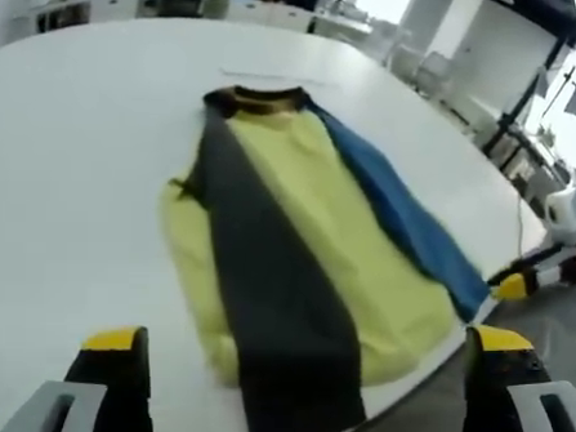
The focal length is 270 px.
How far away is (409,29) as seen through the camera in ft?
11.209

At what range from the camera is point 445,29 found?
2966 millimetres

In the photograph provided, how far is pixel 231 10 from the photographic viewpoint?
1789 millimetres

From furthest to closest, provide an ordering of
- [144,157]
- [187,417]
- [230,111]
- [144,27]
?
[144,27] → [230,111] → [144,157] → [187,417]

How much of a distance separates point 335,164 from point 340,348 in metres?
0.239

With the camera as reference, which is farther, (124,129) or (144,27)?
(144,27)

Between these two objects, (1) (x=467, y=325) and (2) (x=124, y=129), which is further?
(2) (x=124, y=129)

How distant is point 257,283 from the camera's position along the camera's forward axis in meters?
0.207

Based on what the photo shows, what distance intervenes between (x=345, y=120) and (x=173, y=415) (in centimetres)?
50.4

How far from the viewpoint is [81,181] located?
0.231m

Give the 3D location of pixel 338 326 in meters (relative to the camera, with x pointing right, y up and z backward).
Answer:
(0.038, -0.085, -0.195)

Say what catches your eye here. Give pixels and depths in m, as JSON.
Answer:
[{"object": "garment", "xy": [294, 248], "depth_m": 0.239}]

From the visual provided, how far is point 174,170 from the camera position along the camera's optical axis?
0.279 meters

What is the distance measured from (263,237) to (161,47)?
59.9 cm

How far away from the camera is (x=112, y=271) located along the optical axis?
0.188 m

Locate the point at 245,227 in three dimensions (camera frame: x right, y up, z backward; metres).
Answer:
(-0.038, -0.010, -0.242)

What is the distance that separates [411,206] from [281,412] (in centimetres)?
28.9

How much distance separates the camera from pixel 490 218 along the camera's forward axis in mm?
425
